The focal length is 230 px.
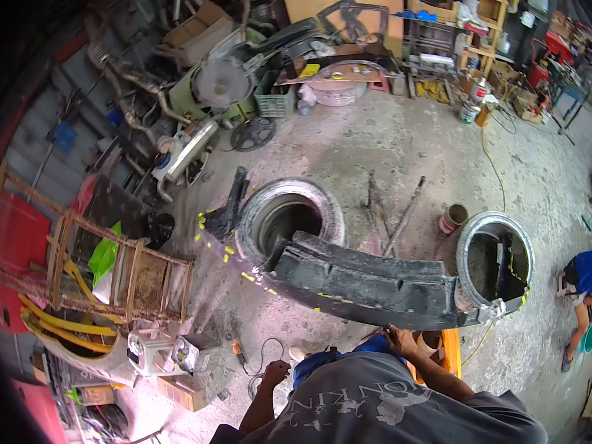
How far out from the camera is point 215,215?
3.902ft

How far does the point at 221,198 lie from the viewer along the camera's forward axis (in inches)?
81.36

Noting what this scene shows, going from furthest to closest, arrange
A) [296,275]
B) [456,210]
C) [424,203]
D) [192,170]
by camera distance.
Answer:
[192,170], [424,203], [456,210], [296,275]

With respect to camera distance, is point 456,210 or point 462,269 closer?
point 462,269

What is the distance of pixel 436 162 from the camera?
5.241 ft

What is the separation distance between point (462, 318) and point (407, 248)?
34.03 inches

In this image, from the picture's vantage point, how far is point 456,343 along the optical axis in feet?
2.554

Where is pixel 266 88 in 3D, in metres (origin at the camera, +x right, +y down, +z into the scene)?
(-0.349, -1.419, 2.128)

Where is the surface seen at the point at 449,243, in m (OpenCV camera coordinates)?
(0.850, 0.125, 1.051)

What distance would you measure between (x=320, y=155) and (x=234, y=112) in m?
1.158

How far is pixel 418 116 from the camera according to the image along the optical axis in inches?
72.36

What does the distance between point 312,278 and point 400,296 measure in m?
0.403

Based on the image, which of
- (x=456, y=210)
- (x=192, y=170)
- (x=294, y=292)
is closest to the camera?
(x=294, y=292)

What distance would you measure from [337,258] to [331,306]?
30.0 centimetres

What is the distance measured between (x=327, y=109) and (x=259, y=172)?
3.156 ft

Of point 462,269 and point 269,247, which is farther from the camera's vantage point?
point 269,247

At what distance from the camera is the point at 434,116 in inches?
71.88

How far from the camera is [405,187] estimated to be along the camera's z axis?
62.40 inches

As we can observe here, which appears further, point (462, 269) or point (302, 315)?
point (302, 315)

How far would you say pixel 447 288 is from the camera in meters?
0.851

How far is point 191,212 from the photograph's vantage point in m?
2.090

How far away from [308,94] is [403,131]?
99.0cm

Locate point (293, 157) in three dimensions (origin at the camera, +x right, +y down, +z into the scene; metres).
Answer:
(-0.028, -0.571, 1.962)
